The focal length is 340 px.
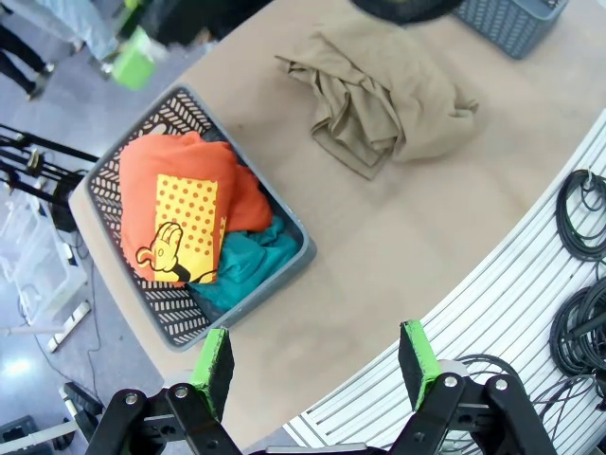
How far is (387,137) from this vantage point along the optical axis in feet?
1.499

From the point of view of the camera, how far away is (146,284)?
42.4 cm

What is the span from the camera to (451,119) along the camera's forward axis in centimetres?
40.2

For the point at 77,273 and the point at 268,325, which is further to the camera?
the point at 77,273

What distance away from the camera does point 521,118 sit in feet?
1.482

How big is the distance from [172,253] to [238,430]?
30.3cm

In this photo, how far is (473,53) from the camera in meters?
0.481

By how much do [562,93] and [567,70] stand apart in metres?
0.060

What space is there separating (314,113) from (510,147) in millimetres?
313

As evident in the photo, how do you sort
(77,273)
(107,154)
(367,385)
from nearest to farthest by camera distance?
(107,154) → (367,385) → (77,273)

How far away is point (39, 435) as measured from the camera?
1131 mm

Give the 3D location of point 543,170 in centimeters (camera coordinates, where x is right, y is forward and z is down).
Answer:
(37.3, 43.5, -8.9)

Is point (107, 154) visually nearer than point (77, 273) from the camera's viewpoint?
Yes

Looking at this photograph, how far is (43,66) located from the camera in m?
1.928

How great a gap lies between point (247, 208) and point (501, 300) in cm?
47.6

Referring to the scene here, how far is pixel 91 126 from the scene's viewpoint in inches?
68.98

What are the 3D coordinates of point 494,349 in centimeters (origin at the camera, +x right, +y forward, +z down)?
(35.7, 53.9, 22.4)

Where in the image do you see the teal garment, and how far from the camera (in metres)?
[251,269], 0.444 metres
